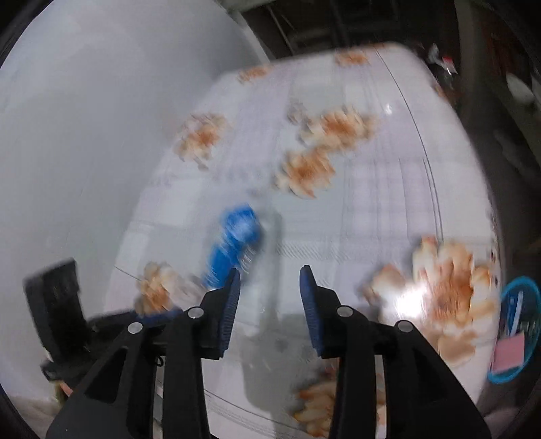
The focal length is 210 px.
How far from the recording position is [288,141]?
0.911 ft

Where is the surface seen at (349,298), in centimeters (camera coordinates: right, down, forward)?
(7.0, 6.5, 16.1)

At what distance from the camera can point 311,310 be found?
86mm

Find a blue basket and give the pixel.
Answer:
(514,331)

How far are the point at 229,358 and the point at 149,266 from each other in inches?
7.63

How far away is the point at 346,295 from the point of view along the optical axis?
0.16m

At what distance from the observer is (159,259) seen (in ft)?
0.94

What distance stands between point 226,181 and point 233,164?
0.104ft

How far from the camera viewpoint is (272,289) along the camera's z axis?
196 millimetres

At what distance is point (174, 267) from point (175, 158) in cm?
24.0

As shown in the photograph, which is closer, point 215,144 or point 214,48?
point 215,144

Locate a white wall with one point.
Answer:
(85, 135)

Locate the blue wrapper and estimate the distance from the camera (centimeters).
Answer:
[233, 243], 19.3 centimeters

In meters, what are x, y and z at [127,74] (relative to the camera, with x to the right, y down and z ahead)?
(-0.329, -0.352, 0.309)

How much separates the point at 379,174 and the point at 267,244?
0.471 feet

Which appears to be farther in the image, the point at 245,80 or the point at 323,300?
the point at 245,80

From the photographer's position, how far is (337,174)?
0.723ft

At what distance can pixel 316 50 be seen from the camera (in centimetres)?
99.9

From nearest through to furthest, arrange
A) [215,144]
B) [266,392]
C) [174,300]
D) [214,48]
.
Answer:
[266,392], [174,300], [215,144], [214,48]

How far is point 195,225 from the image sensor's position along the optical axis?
28.3 centimetres
